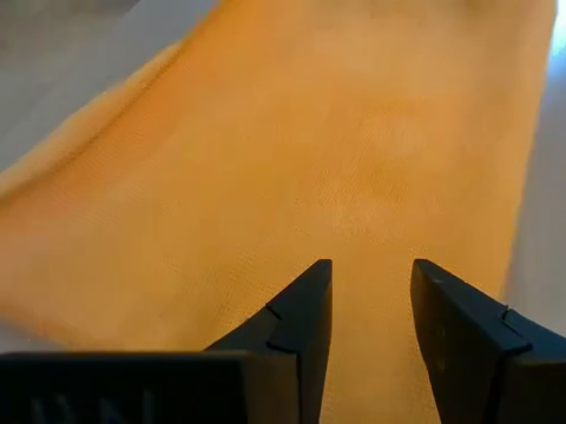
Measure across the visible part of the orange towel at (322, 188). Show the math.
Real size: about 21.0 cm
Edges: (51, 136), (513, 225)
Size in pixels = sqrt((513 - 51)^2 + (225 - 136)^2) = 470 px
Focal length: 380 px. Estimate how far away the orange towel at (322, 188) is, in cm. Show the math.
Distance from the camera = focal length * real size / size in pixels = 380 * 21.0 / 470 = 17.0 cm
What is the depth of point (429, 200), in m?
0.168
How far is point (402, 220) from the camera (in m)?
0.160
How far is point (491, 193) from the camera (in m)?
0.174
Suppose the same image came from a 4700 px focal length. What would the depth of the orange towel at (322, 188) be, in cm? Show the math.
Distance from the camera = focal length * real size / size in pixels = 4700 * 21.0 / 470 = 210.0 cm
